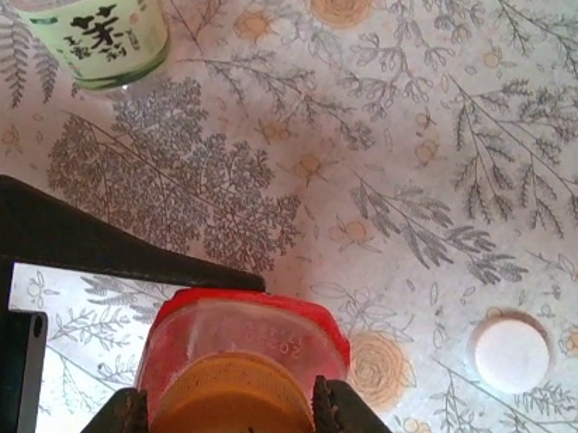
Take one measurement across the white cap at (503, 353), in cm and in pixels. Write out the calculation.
Actual size ≈ 4.1 cm
Edge pixels: (473, 359), (549, 346)
Size in the image = √((549 − 473)² + (359 − 346)²) = 77 px
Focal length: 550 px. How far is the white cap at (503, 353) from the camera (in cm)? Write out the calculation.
Depth = focal length × actual size / size in the image = 550 × 4.1 / 77 = 29.3 cm
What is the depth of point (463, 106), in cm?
31.8
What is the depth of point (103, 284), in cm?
31.8
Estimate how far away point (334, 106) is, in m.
0.323
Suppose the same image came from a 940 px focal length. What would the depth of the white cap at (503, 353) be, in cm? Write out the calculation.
Depth = focal length × actual size / size in the image = 940 × 4.1 / 77 = 50.1 cm
